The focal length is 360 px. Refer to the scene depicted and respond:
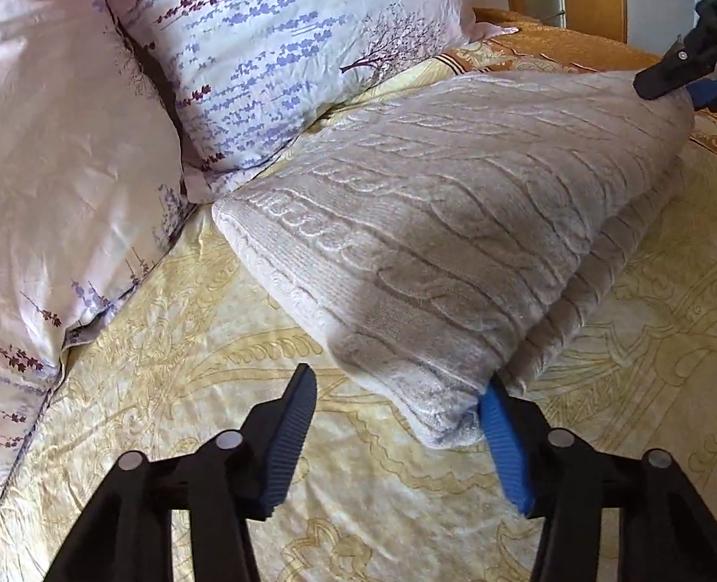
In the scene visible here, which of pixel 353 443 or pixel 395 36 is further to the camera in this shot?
pixel 395 36

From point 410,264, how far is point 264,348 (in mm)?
108

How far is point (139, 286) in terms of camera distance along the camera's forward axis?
0.880ft

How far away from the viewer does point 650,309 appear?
0.412ft

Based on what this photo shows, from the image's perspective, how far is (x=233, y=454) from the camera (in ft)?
0.239

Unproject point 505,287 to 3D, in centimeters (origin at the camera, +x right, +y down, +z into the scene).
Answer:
(4.5, -0.1, 10.2)

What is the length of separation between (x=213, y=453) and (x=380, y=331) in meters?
0.058

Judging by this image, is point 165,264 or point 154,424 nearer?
point 154,424

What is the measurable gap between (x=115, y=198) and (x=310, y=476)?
0.238m

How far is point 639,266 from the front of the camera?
139mm

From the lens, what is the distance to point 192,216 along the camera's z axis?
30.2cm

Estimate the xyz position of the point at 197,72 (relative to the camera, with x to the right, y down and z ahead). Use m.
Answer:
(-0.142, -0.182, 0.238)

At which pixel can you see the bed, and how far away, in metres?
(686, 370), 0.103 metres

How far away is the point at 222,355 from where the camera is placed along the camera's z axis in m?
0.192

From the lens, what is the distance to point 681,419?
9.3cm

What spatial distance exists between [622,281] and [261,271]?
174 mm

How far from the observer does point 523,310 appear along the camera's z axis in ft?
0.343

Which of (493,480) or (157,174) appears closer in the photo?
(493,480)
